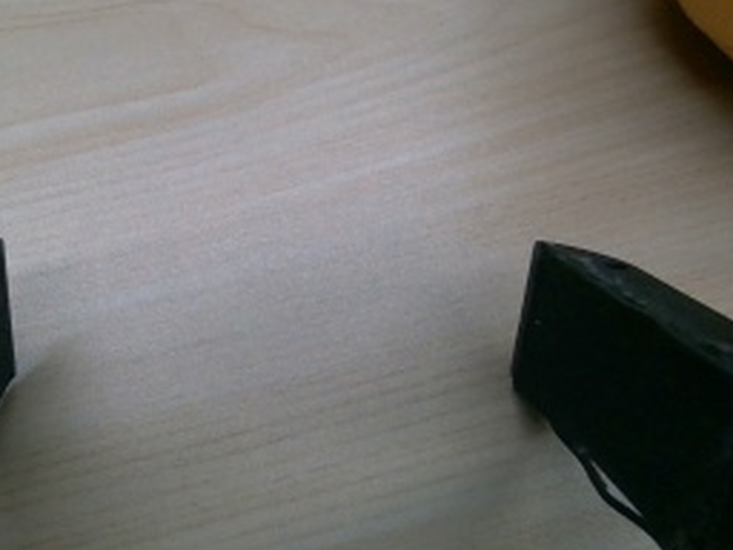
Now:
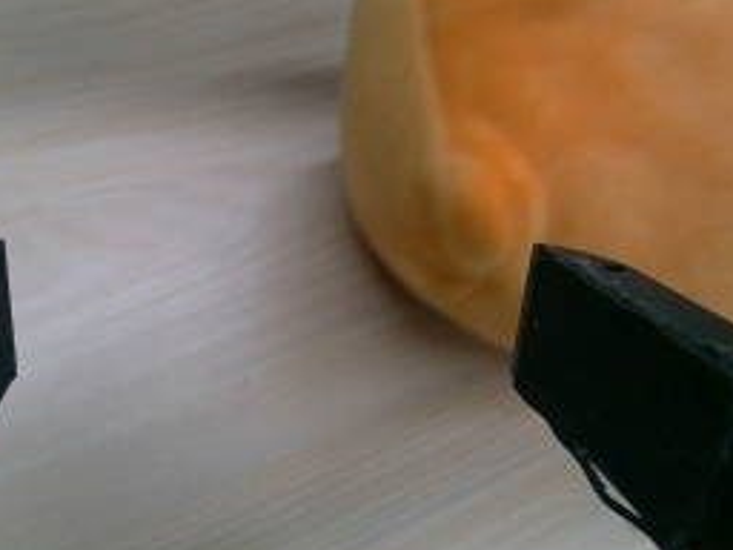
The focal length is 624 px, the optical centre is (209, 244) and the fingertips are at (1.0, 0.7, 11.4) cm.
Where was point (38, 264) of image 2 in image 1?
[193, 51]
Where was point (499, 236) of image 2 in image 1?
out of view
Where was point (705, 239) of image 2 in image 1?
out of view
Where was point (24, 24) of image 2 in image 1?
out of view
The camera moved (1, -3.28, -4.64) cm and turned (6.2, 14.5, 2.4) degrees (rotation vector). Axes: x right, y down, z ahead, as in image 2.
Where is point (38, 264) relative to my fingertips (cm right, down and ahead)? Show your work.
Match in image 1: (193, 51)
Lens distortion: small
With the camera's turn undone = (193, 51) rotated by (-6.2, -14.5, -2.4) degrees = (26, 121)
Disparity in y = 121 − 264 = -143 px
Pixels from centre = 121 − 244 = -123 px
Depth = (focal length × move down − pixels from centre × move ahead) / disparity = (624 × (-3.28) − (-123) × (-4.64)) / (-143) = (-2046.72 − 570.72) / (-143) = -2617.44 / (-143) = 18.3 cm
Right of the camera = (x − centre x) × depth / focal length = (38 − 209) × 18.3 / 624 = -5.0 cm
Down from the camera = (y − centre y) × depth / focal length = (264 − 244) × 18.3 / 624 = 0.6 cm
Offset = (right, down, depth) − fingertips = (-5.0, 0.6, 18.3) − (1.0, 0.7, 11.4) = (-6.0, -0.1, 6.9) cm
Would closing now pinch that exact spot? no
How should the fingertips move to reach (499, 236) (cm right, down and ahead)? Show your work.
Match in image 1: out of view, so can't triangulate
Depth by eye ≈ 14.5 cm
Right of the camera = (x − centre x) × depth / focal length = (499 − 209) × 14.5 / 624 = 6.7 cm
Down from the camera = (y − centre y) × depth / focal length = (236 − 244) × 14.5 / 624 = -0.2 cm
Offset = (right, down, depth) − fingertips = (6.7, -0.2, 14.5) − (1.0, 0.7, 11.4) = (5.7, -0.9, 3.1) cm
Would closing now pinch that exact spot? no
